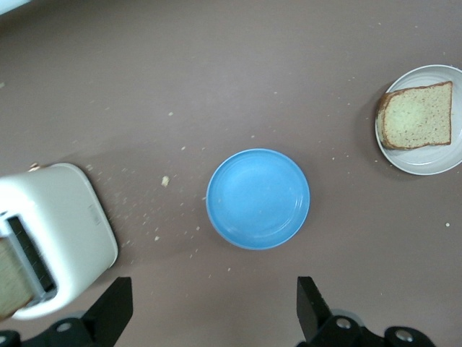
- the white toaster near (53, 220) depth along approach from the jaw tips: 26 cm
- the blue plate near (257, 191) horizontal side vs hand: right
- L/R offset from the fingertips to the white toaster near (53, 220): 27 cm to the left
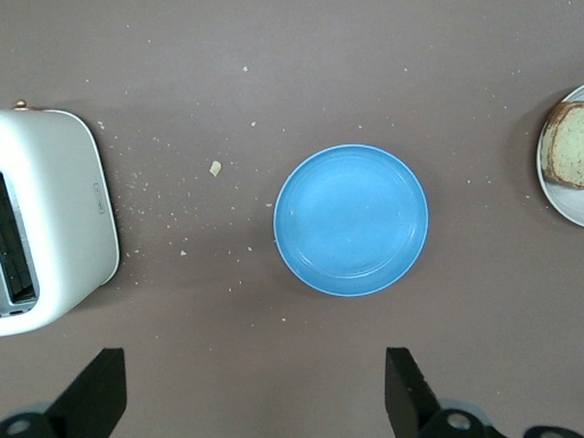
- the blue plate near (351, 213) depth along approach from the jaw tips: 42 cm
- the toaster near (24, 165) horizontal side vs hand: left
- L/R offset from the fingertips to the blue plate near (351, 213): 10 cm to the right
